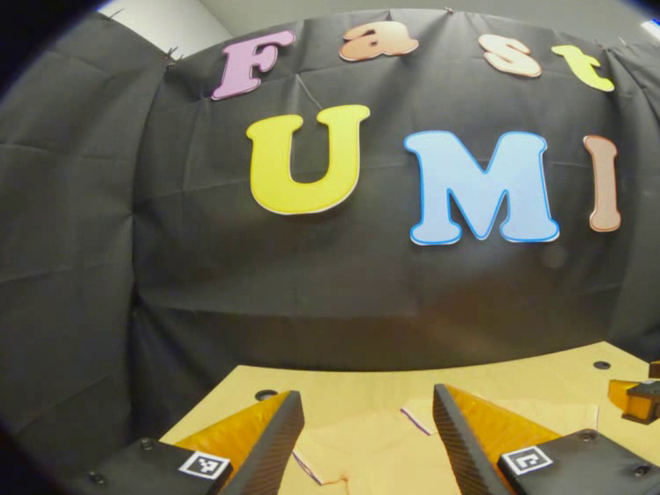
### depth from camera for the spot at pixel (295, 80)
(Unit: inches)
34.2 in.

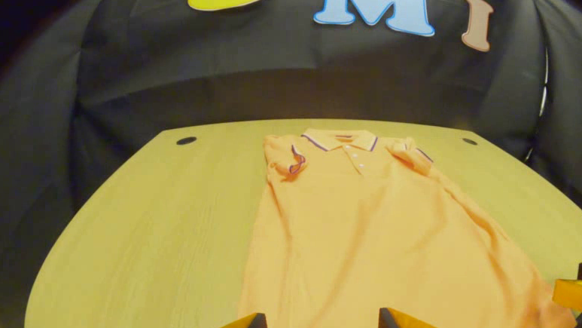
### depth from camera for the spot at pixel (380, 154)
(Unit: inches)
20.1 in.

